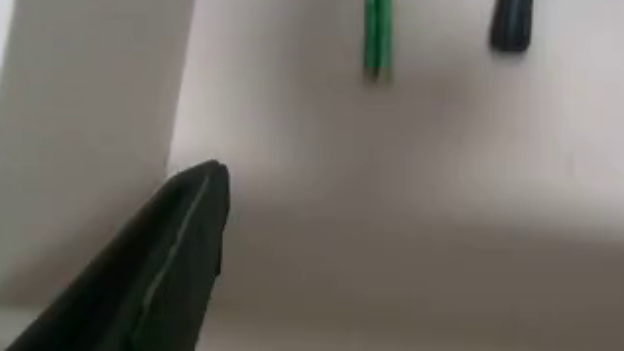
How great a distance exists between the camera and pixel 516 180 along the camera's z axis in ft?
1.139

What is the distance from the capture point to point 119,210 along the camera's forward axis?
0.317m

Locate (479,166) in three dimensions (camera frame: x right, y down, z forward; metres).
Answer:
(0.094, -0.005, 0.353)

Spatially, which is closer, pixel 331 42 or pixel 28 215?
pixel 28 215

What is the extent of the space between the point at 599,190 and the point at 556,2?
0.114 metres

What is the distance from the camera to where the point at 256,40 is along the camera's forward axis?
38.4 centimetres

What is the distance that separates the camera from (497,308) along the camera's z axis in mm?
335

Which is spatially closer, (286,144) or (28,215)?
(28,215)

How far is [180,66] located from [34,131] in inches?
5.25

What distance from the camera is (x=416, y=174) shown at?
1.174 feet

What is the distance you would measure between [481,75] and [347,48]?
3.12 inches

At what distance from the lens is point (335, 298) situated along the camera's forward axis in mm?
349

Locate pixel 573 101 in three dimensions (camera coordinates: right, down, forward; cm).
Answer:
(14.9, -4.3, 35.1)

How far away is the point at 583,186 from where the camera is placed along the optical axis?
13.33 inches

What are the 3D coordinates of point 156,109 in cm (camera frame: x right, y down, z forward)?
(-7.9, -3.4, 35.6)

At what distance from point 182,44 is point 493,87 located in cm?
17.6

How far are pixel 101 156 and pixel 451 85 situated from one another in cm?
18.8

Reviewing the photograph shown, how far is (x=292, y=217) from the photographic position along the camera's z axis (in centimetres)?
36.3

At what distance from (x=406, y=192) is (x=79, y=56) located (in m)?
0.173

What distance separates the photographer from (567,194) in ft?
1.113
